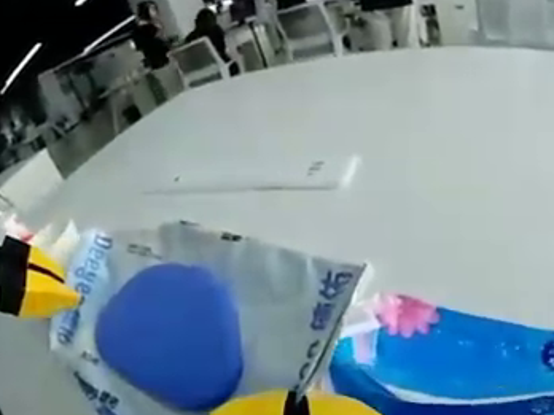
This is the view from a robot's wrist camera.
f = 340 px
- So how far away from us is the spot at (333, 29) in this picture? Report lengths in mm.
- Depth: 2289 millimeters.
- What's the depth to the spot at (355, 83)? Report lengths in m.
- Estimated at 0.55 meters.
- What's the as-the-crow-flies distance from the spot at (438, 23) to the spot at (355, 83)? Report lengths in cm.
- It's about 233 centimeters.
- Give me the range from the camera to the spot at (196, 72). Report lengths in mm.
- Roughly 2820 millimeters from the viewpoint.
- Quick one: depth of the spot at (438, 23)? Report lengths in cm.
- I'd say 216 centimeters.
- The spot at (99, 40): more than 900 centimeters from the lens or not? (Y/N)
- N.
